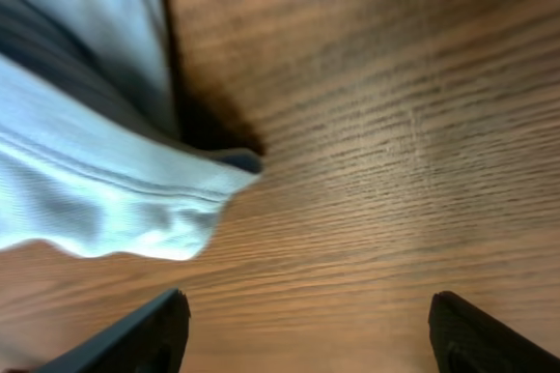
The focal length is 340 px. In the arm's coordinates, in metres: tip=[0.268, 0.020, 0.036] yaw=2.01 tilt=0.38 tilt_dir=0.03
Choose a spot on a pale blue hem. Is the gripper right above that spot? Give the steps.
Pale blue hem: at (83, 177)
Spot straight below the gripper: (327, 193)
Gap right in the picture ≈ -0.064 m
Gap up in the picture ≈ 0.029 m
Picture right, in the arm's axes = (cos(yaw), sin(yaw)) = (cos(2.01), sin(2.01)) = (-0.425, 0.905)
Picture up, in the arm's axes = (-sin(yaw), cos(yaw)) = (-0.905, -0.425)
Move = gap right * picture right + gap up * picture up = -0.064 * (-0.425, 0.905) + 0.029 * (-0.905, -0.425) = (0.001, -0.070) m
New position = tip + move = (0.268, 0.020) + (0.001, -0.070) = (0.269, -0.050) m
Distance to move = sqrt(0.001^2 + (-0.070)^2) = 0.070 m
Lined up (within 0.02 m)? 0.070 >= 0.02, so no
